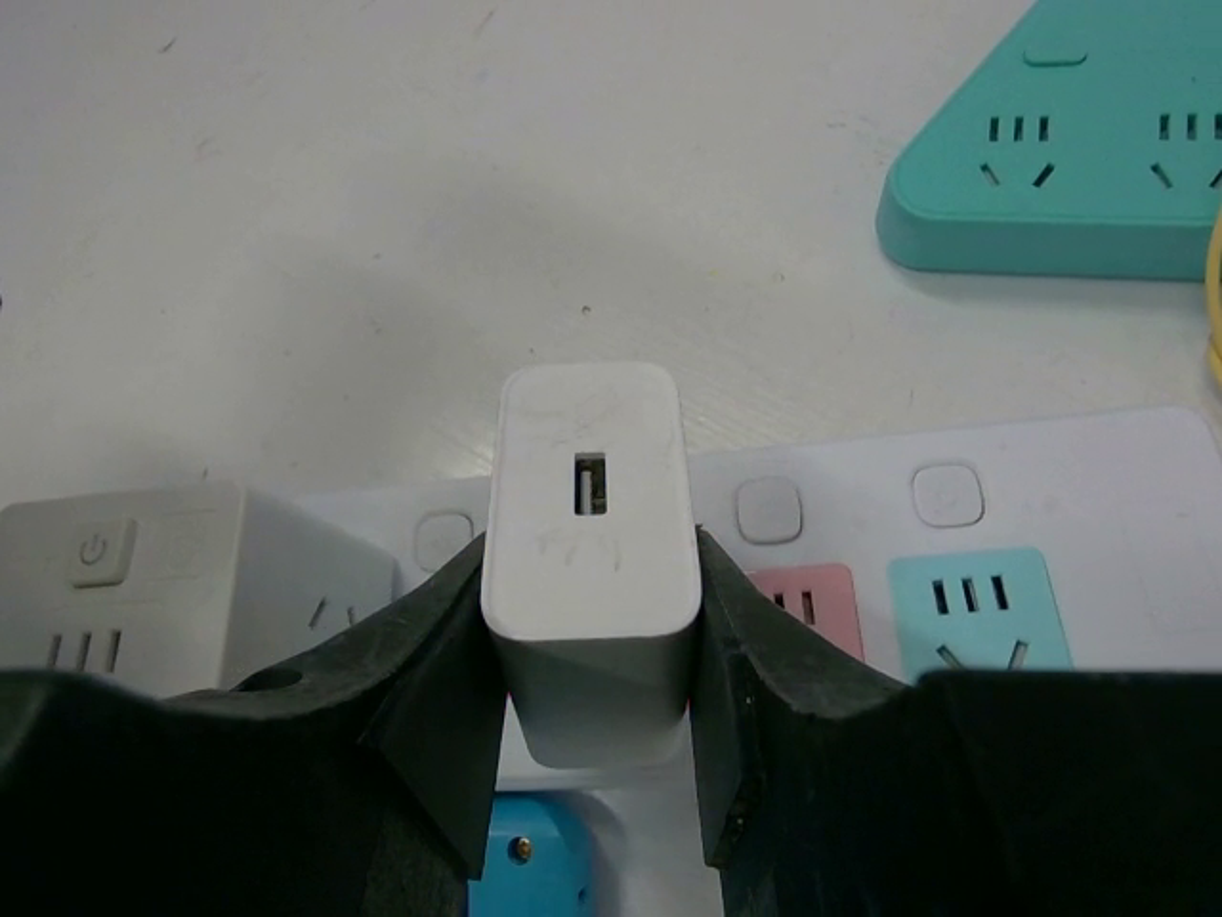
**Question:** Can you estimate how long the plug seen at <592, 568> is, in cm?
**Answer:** around 7.6 centimetres

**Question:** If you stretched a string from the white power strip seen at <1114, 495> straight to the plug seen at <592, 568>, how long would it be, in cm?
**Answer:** Close to 13.0 centimetres.

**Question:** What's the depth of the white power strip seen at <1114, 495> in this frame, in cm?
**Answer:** It's roughly 16.9 centimetres from the lens.

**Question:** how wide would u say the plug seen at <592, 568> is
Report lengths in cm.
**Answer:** I'd put it at 3.1 centimetres.

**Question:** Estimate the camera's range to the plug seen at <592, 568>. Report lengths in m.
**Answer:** It's 0.109 metres away.

